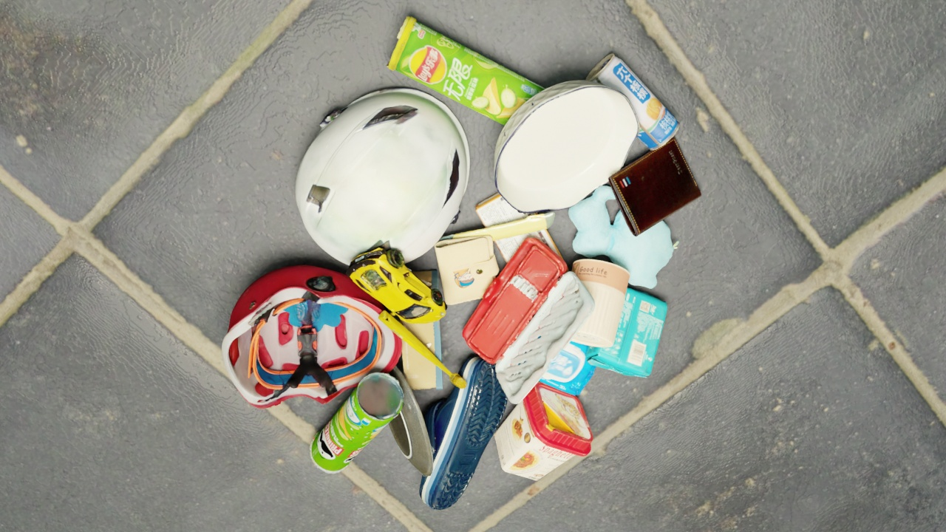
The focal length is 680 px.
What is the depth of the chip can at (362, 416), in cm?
100.4
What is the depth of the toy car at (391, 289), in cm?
89.1
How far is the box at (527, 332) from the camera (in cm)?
96.4
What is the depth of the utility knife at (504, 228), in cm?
96.1
